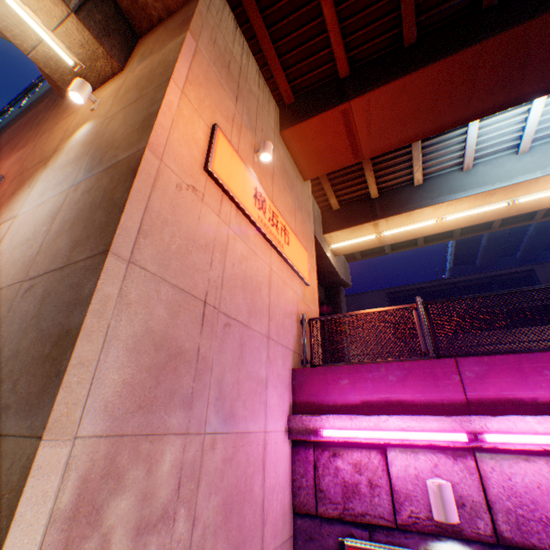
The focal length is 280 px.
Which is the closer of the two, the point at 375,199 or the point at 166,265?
the point at 166,265

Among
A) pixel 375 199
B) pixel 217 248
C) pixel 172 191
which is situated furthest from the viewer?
pixel 375 199

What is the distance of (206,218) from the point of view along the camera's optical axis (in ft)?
13.4

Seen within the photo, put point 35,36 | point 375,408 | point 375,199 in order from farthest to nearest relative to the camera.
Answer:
1. point 375,199
2. point 35,36
3. point 375,408

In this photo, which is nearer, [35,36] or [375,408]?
[375,408]

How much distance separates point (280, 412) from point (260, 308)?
189cm

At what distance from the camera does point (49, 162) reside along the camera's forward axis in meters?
5.09

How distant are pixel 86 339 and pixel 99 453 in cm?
90

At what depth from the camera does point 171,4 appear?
571 centimetres

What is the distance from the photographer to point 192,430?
3.04 meters

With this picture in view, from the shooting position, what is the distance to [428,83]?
278 inches

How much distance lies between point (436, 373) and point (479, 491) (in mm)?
1555

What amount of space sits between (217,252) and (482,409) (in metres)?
4.64

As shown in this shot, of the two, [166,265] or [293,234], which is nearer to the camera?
[166,265]

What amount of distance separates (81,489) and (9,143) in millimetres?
10594

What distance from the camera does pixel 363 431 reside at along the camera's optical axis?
440cm

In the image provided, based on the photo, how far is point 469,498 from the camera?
12.4ft

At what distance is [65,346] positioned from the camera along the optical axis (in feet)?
7.30

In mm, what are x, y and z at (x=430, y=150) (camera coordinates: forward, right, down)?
(10617, 6022, -4794)

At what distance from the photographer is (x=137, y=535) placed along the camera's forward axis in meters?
2.30

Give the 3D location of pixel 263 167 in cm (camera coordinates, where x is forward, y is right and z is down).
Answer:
(662, -28, -260)

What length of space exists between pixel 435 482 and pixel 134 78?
26.2 feet

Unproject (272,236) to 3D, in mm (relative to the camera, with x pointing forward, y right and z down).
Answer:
(6023, -47, -838)
